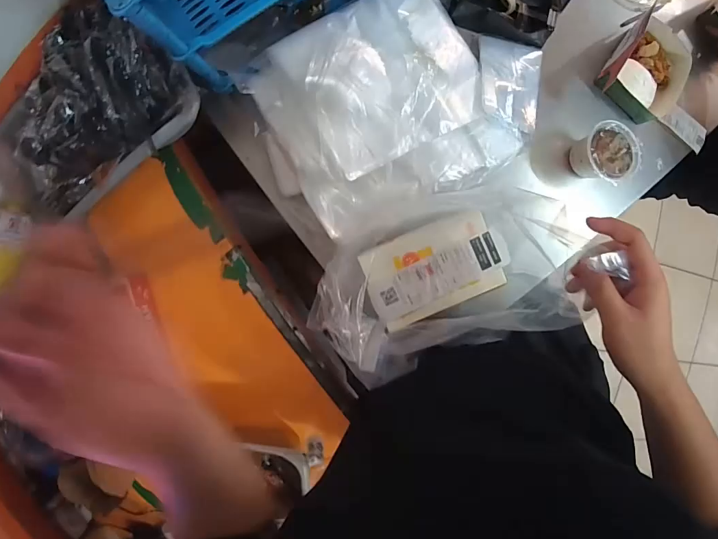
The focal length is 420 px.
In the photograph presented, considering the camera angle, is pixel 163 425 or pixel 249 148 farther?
pixel 249 148

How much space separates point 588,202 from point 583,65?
0.24 meters

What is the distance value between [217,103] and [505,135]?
0.44 metres

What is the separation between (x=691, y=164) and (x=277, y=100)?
897 millimetres

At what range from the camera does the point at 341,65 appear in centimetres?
48.7

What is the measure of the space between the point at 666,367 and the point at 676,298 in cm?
163.0

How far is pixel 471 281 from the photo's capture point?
0.55 meters

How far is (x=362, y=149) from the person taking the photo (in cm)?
52.3

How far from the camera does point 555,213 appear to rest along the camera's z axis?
1.887 ft

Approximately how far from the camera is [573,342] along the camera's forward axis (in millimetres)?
478

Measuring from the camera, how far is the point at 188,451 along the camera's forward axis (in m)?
0.23

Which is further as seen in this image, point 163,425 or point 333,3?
point 333,3

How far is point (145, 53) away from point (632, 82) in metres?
0.73

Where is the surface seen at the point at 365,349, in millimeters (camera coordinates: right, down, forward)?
(5, 71, 371)

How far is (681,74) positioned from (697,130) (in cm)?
11.2

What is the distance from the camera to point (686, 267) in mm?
1419

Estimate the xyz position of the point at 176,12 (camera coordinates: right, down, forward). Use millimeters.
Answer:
(-259, -347, 457)

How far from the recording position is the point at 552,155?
0.59 meters

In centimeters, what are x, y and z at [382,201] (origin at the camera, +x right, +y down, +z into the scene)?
(3.0, -9.0, 55.2)

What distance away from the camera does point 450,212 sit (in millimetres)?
566
